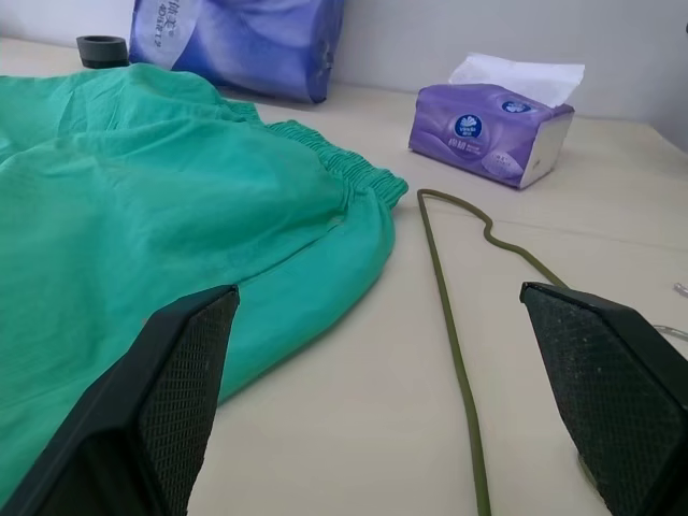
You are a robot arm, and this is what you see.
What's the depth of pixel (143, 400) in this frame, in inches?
about 2.3 inches

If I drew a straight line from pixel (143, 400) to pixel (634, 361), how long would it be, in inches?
about 2.9 inches

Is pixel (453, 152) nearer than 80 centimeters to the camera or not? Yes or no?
yes

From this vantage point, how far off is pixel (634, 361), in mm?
about 64 millimeters

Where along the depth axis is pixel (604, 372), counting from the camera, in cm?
about 7.1 centimeters

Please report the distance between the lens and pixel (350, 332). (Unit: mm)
about 190 millimeters

